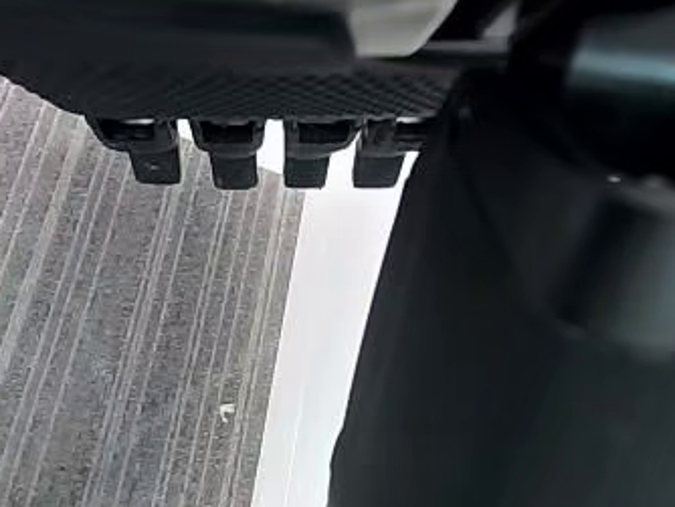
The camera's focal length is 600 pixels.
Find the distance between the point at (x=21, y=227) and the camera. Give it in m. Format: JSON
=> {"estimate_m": 0.600}
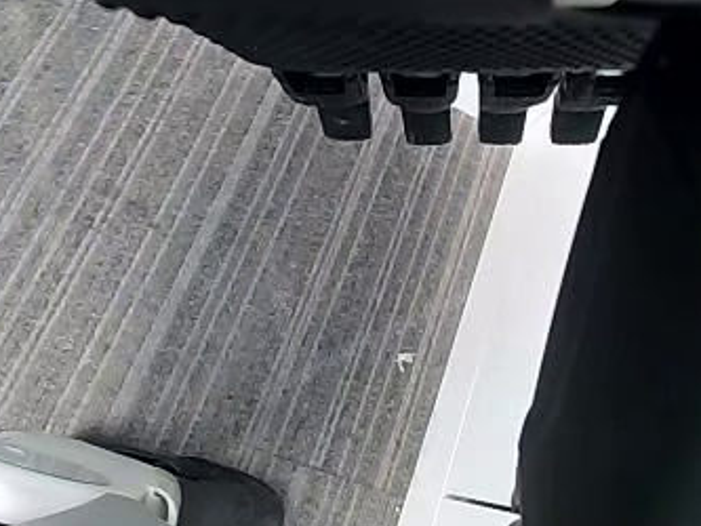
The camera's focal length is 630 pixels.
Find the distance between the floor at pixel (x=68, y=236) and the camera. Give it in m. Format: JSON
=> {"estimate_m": 0.625}
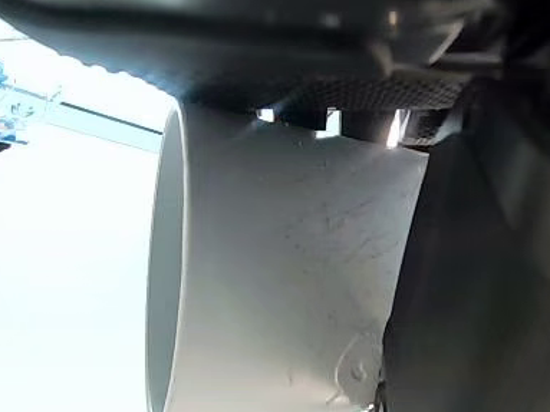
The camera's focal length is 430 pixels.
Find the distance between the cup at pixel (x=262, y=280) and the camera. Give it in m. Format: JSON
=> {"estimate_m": 0.080}
